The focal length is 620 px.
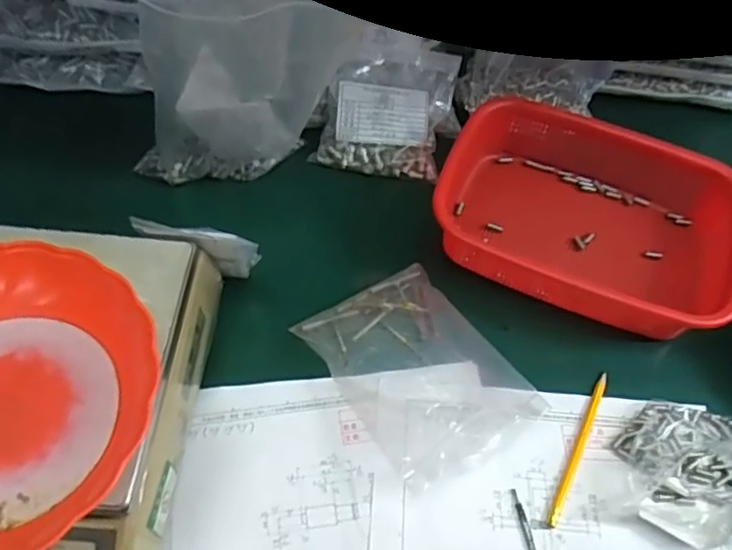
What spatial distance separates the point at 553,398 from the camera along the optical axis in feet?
1.811

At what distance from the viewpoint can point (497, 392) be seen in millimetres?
536

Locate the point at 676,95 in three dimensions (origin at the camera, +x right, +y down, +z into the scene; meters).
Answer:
(0.361, -0.209, 0.727)

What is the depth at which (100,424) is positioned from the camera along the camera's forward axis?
40.9 cm

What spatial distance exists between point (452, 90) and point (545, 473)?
0.402 m

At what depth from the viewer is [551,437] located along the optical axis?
0.539 m

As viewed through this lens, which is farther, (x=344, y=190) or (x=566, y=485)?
(x=344, y=190)

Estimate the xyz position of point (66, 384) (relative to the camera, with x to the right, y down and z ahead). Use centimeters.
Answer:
(-20.1, 7.4, 41.8)

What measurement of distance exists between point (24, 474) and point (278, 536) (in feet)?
0.626

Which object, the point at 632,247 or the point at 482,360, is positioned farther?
the point at 632,247

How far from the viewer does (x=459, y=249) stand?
603 mm

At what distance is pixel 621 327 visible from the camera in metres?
0.591

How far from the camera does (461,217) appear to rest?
0.641 meters

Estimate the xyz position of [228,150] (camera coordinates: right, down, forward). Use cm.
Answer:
(-13.4, -12.1, 60.7)

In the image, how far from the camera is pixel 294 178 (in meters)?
0.672

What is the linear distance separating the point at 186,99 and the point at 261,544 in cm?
37.3

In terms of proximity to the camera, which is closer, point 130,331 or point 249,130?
point 130,331

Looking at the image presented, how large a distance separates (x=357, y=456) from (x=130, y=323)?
0.726ft

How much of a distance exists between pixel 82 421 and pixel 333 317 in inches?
9.36

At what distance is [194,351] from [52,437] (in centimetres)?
12.8

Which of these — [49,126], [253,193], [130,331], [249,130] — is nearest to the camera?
[130,331]

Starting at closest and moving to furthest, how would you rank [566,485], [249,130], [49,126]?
1. [566,485]
2. [249,130]
3. [49,126]

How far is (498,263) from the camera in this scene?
1.935ft
